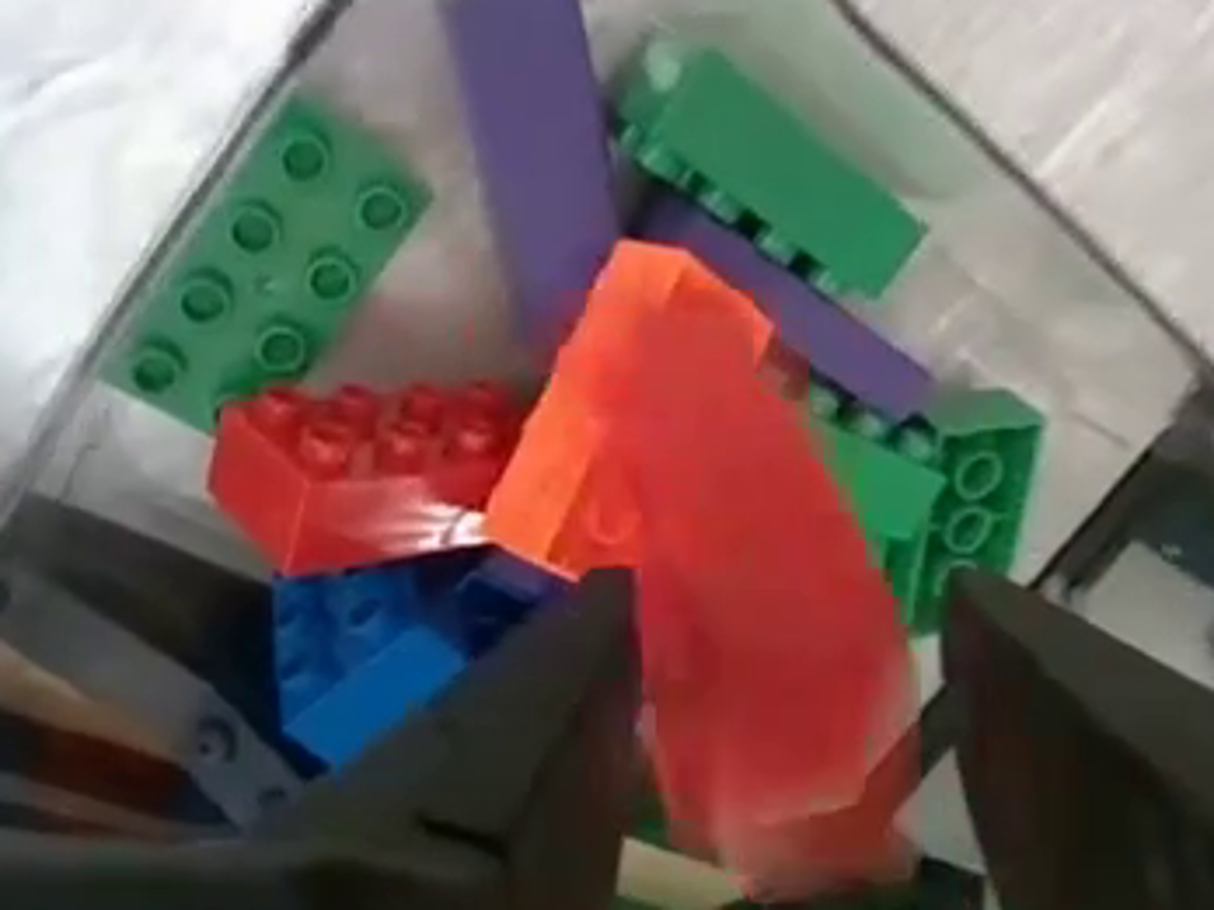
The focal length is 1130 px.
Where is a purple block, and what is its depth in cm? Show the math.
Pixel: (514, 29)
Opposite edges: (478, 175), (607, 144)
Size in the image = √((607 − 478)² + (175 − 144)²) = 133 px
True size ≈ 2.6 cm
Depth = focal length × true size ÷ size in the image = 1130 × 2.6 ÷ 133 = 22.1 cm
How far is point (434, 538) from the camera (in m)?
0.215
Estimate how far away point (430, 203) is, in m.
0.236
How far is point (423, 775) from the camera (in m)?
0.066
